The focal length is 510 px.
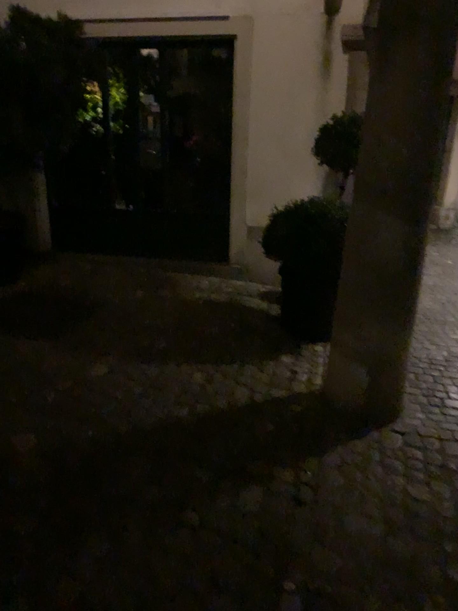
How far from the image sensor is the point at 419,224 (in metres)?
2.35

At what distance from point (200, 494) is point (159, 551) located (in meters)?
0.33

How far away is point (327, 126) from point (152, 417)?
2.55m

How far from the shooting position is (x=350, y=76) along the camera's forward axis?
4.05m

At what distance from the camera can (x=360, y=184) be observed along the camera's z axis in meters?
2.37

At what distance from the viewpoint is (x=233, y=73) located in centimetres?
425

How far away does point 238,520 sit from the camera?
6.37ft

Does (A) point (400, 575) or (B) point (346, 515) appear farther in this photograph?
(B) point (346, 515)

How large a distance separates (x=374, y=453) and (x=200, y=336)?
59.5 inches

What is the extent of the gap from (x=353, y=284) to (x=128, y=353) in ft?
4.93

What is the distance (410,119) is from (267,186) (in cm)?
231

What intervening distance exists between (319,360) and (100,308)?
5.67 ft

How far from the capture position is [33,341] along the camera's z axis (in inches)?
131

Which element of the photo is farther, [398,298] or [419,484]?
[398,298]

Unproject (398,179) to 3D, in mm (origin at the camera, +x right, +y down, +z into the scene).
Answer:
(763, -536, 2277)

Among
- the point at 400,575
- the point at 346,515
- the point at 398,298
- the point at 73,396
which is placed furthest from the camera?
the point at 73,396

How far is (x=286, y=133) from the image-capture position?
169 inches

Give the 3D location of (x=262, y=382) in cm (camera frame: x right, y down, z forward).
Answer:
(20, 49, 301)

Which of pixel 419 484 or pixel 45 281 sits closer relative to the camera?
pixel 419 484

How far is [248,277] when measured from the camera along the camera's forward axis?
15.6 feet

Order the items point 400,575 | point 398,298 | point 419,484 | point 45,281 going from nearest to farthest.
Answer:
point 400,575 < point 419,484 < point 398,298 < point 45,281

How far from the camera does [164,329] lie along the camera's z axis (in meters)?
3.62

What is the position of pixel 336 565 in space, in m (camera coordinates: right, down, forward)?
(0.37, 0.92, 1.76)
